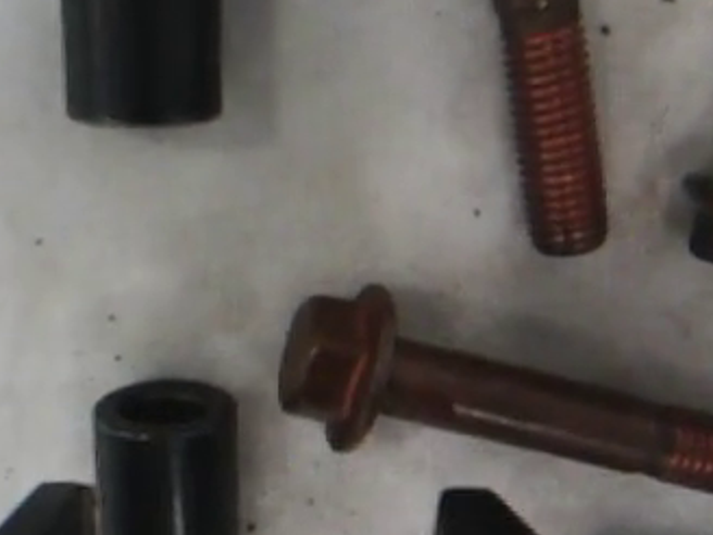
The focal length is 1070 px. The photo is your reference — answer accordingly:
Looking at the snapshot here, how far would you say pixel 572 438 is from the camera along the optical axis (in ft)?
0.449

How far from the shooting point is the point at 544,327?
140mm

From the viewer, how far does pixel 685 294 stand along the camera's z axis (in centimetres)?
14.1

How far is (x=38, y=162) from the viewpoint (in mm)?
128

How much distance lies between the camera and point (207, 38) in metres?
0.116

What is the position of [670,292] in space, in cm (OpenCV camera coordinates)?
(3.9, 0.3, 14.1)

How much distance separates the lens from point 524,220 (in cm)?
13.6

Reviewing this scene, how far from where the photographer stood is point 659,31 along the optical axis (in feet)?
0.434

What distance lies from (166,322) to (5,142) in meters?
0.030

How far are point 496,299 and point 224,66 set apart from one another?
4.5cm

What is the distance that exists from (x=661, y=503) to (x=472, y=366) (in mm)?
35

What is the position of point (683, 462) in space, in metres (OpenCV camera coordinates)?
(0.040, 0.024, 0.139)

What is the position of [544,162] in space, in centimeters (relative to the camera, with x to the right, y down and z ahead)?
(2.2, -1.2, 12.8)

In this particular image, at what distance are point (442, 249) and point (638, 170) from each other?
0.025 metres

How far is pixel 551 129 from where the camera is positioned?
0.417 ft

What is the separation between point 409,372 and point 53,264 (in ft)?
0.151

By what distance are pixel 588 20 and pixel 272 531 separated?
3.00 inches

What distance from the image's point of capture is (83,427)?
5.39 inches

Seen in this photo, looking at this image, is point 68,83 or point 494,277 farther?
point 494,277
